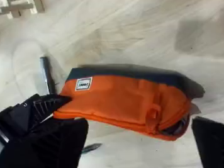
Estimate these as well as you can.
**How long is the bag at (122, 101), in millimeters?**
around 228 mm

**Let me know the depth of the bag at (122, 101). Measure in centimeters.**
around 30.3 cm

